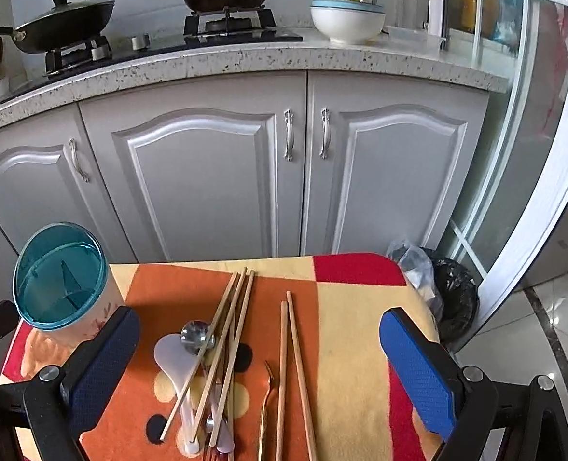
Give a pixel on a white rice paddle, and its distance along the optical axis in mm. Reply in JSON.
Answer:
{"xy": [175, 368], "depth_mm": 286}

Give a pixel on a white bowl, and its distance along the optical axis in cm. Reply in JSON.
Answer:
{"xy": [349, 20], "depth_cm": 42.3}

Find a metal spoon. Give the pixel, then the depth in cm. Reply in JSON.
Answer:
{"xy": [197, 339], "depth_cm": 31.0}

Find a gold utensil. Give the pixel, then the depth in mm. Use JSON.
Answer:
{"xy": [262, 429], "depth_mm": 249}

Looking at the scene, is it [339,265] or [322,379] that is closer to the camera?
[322,379]

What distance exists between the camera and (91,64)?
18.04 inches

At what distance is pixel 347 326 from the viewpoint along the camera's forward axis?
13.62 inches

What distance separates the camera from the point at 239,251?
0.76 m

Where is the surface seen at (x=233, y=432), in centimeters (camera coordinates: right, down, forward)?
(-4.6, 20.6, 24.9)

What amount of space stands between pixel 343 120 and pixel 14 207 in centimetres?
85.6

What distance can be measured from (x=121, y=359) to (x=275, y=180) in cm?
55.6

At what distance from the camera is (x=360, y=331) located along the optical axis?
340 mm

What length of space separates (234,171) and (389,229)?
0.43 meters

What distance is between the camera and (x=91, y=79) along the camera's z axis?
0.39 m

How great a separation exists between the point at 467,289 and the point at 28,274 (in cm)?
89.4

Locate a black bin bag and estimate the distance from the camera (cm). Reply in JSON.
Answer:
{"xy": [452, 295], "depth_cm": 69.7}

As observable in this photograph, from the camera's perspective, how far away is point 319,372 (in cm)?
30.3

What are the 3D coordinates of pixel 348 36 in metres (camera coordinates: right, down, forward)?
(0.129, -0.357, 0.457)

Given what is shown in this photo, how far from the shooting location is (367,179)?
0.65 m

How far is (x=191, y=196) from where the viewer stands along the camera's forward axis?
0.62 meters

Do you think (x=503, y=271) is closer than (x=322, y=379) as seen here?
No

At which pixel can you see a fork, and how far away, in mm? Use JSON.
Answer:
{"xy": [211, 452], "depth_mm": 230}

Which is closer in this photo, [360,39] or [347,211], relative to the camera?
[360,39]
